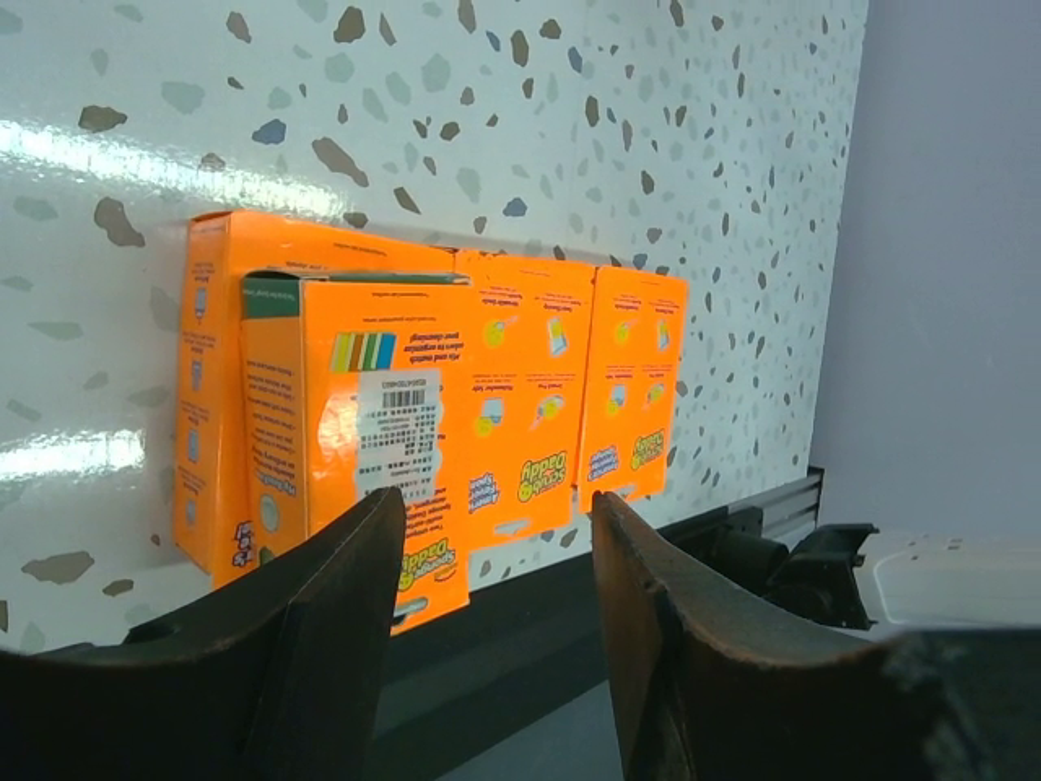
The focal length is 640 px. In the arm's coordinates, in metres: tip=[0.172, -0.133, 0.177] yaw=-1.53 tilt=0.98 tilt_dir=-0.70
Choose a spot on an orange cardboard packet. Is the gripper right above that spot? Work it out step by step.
Orange cardboard packet: pixel (352, 357)
Going straight down, the gripper lands at: (321, 438)
Offset right in the image ≈ 0.011 m
Offset up in the image ≈ 0.026 m
Image right, in the arm's axes = (cos(yaw), sin(yaw)) = (cos(-1.53), sin(-1.53)) = (0.041, -0.999)
Image up, in the arm's axes = (-sin(yaw), cos(yaw)) = (0.999, 0.041)
Move = offset right * image right + offset up * image up = 0.011 * (0.041, -0.999) + 0.026 * (0.999, 0.041) = (0.026, -0.010) m
New position = tip + move = (0.172, -0.133) + (0.026, -0.010) = (0.198, -0.143) m
Length of the move = sqrt(0.026^2 + (-0.010)^2) = 0.028 m
Lined up (within 0.02 m)? 0.028 >= 0.02, so no
